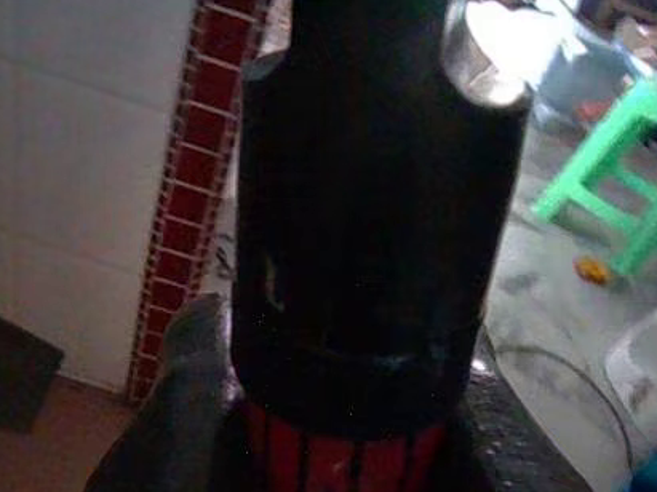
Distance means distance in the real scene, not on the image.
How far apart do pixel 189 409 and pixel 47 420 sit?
94.8 cm

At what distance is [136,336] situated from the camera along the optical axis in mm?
878

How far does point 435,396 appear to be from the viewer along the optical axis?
6.2 centimetres

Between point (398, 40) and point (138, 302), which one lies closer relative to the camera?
point (398, 40)

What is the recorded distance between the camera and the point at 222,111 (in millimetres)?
663

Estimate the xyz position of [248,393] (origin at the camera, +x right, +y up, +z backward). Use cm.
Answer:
(-0.8, -1.4, -6.3)

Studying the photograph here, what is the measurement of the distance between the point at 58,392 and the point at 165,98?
513 millimetres

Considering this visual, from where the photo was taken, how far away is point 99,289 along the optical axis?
84.3 cm

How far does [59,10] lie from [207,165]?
0.674 ft

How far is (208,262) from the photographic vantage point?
789 millimetres

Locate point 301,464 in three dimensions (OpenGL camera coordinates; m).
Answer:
(-0.003, -0.021, -0.062)

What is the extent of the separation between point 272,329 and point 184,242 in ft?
2.390

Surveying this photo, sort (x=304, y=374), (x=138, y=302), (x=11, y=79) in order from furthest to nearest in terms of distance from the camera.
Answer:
(x=138, y=302), (x=11, y=79), (x=304, y=374)

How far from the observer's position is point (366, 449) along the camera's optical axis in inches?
2.40

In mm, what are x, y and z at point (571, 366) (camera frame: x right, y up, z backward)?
(497, -250, -1375)

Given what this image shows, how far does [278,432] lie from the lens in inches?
2.42

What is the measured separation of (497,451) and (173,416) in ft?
0.103

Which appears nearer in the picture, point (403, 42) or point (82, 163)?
point (403, 42)

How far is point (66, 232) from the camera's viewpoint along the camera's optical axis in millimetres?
796

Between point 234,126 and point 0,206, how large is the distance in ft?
1.114

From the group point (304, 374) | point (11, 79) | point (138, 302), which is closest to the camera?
point (304, 374)

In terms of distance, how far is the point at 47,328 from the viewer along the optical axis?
2.957 feet
